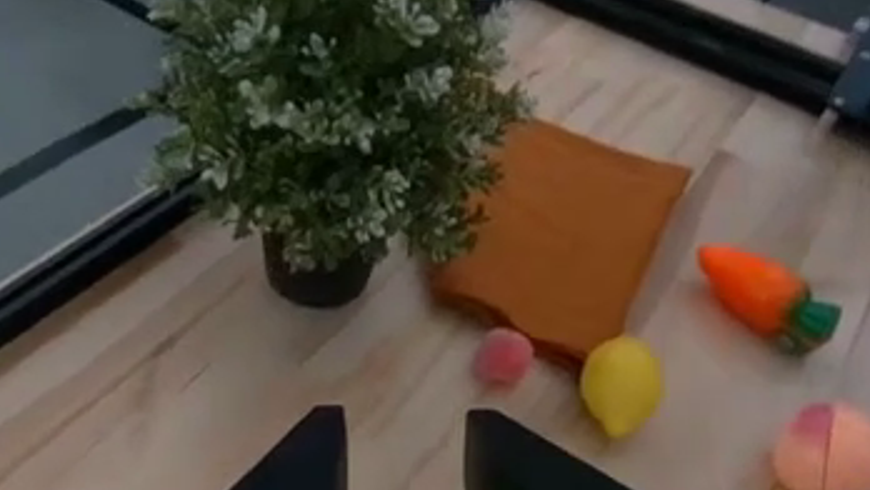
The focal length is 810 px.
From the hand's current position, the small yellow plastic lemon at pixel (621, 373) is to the right.
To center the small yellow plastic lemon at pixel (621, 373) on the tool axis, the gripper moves 14.2cm to the right and 12.2cm down.
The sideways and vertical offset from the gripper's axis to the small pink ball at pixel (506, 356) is 8.5cm to the right and 12.2cm down.
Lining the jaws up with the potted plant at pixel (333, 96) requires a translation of 1.2cm to the left and 2.5cm up.
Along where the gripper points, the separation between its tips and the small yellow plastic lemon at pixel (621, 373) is 30.1cm.
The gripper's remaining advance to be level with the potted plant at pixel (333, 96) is 26.9cm.
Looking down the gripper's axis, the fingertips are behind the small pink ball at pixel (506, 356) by 32.6cm.
